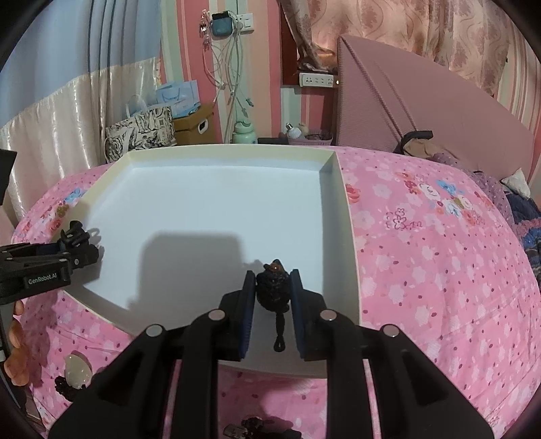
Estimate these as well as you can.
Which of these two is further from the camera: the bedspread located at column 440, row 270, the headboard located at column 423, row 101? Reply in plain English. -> The headboard is further away.
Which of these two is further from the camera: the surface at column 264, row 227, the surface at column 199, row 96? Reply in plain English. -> The surface at column 199, row 96 is further away.
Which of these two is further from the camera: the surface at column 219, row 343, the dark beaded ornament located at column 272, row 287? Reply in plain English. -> The dark beaded ornament located at column 272, row 287 is further away.
